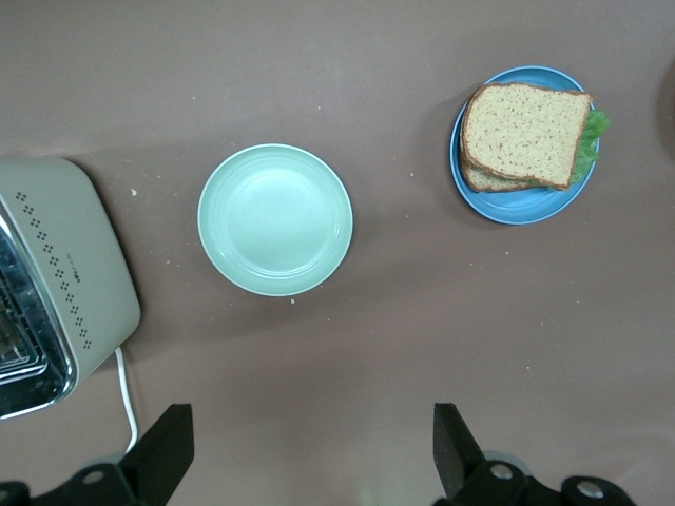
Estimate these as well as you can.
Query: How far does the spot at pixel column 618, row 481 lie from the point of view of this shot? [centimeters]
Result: 70.5 cm
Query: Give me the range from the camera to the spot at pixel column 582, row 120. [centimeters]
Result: 49.1 cm
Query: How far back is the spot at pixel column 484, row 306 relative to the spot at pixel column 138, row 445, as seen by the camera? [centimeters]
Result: 48.6 cm
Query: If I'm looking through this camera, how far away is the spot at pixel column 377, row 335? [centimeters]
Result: 60.6 cm
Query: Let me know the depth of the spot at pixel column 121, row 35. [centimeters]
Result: 48.5 cm
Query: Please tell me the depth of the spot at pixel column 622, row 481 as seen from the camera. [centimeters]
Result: 70.5 cm
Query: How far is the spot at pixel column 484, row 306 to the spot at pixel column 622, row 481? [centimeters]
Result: 43.2 cm
